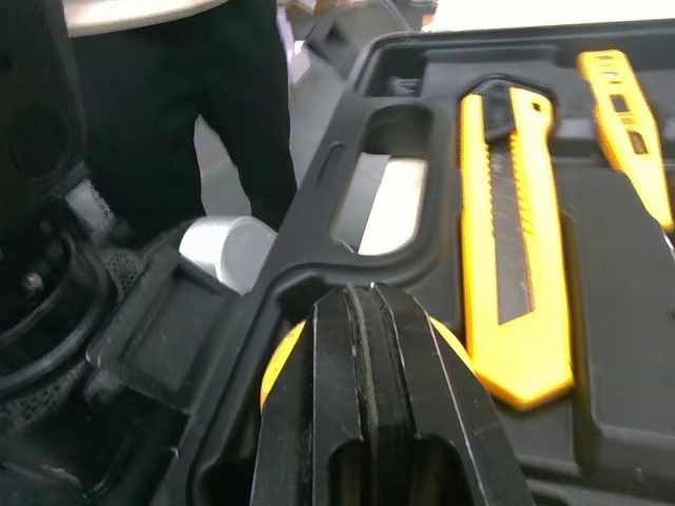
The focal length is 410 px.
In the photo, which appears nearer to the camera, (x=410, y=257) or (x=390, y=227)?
(x=410, y=257)

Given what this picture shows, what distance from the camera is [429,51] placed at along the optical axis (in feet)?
0.720

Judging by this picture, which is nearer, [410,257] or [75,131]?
[410,257]

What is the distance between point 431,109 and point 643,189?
0.083 m

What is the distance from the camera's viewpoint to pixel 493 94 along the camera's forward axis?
0.179 meters

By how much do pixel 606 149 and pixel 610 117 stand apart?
0.62 inches

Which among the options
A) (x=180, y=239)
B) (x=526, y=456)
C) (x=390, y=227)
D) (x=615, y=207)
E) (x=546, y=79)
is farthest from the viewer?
(x=180, y=239)

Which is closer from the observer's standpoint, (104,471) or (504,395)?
(504,395)

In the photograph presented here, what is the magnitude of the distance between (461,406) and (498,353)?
0.047 m

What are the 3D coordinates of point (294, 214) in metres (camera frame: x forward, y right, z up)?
(0.133, -0.013, 0.013)

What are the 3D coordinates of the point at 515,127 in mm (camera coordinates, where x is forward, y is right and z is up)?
(159, 69, 50)

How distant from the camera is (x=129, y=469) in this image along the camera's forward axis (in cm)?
22.6

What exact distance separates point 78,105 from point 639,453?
21.1cm

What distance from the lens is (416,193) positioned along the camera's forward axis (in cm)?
16.9

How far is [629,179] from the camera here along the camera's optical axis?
5.21 inches

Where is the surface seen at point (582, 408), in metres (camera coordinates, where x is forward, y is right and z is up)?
(0.092, 0.055, -0.034)

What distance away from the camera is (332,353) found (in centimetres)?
6.7

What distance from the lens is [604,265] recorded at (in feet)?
0.366

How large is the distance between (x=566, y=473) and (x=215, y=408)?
0.079m

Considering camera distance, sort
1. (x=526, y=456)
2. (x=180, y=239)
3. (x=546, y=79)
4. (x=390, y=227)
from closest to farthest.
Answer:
1. (x=526, y=456)
2. (x=390, y=227)
3. (x=546, y=79)
4. (x=180, y=239)

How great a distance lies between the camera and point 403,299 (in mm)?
84

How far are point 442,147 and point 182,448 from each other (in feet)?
0.431

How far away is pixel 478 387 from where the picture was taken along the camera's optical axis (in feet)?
0.212
